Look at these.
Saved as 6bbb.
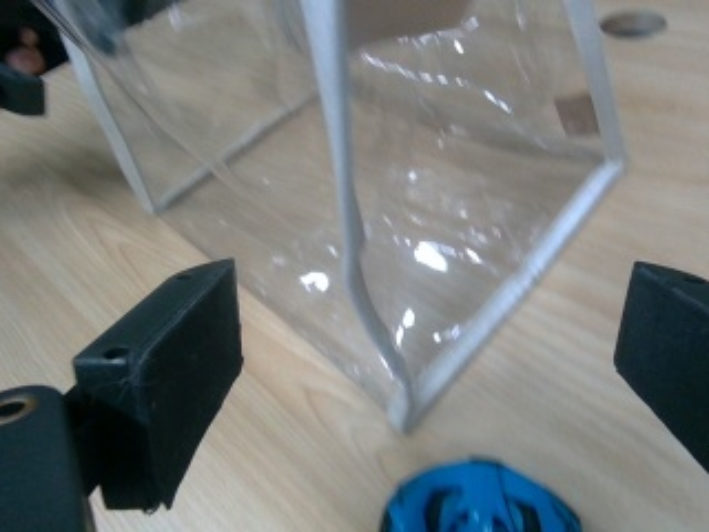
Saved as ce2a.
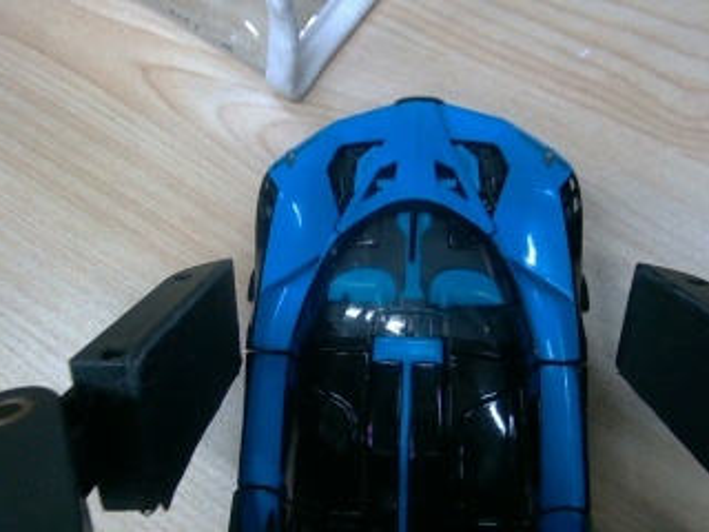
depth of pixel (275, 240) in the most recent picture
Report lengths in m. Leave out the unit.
0.099

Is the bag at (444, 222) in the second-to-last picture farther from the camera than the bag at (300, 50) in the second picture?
yes

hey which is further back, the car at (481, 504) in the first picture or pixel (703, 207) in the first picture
pixel (703, 207) in the first picture

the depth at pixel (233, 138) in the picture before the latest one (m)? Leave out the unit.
0.396

